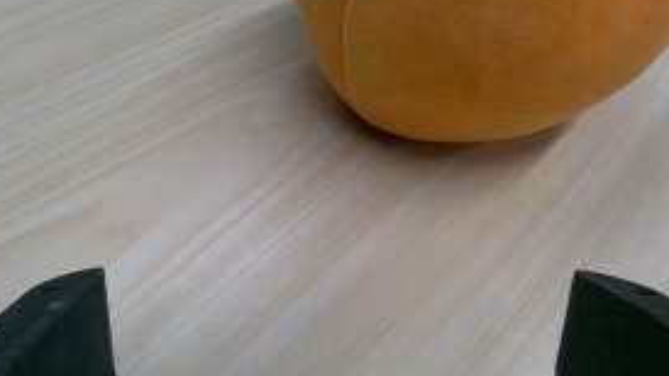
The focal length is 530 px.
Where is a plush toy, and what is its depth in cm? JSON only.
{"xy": [470, 52], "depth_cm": 14.1}
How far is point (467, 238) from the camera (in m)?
0.174
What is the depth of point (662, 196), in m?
0.195
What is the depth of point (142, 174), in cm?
17.8
